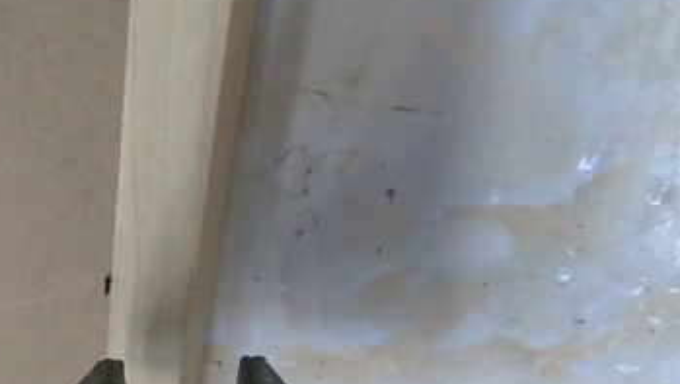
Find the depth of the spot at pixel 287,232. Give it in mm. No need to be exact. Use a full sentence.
In this image, the depth of the spot at pixel 287,232 is roughly 150 millimeters.
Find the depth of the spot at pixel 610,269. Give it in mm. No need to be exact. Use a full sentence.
In this image, the depth of the spot at pixel 610,269 is roughly 143 millimeters.
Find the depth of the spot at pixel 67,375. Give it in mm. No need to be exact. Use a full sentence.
In this image, the depth of the spot at pixel 67,375 is roughly 175 millimeters.
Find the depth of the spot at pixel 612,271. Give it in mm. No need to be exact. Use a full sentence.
In this image, the depth of the spot at pixel 612,271 is roughly 143 millimeters.
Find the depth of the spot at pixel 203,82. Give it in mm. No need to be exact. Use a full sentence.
In this image, the depth of the spot at pixel 203,82 is roughly 135 millimeters.
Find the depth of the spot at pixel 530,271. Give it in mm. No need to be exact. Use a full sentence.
In this image, the depth of the spot at pixel 530,271 is roughly 145 millimeters.
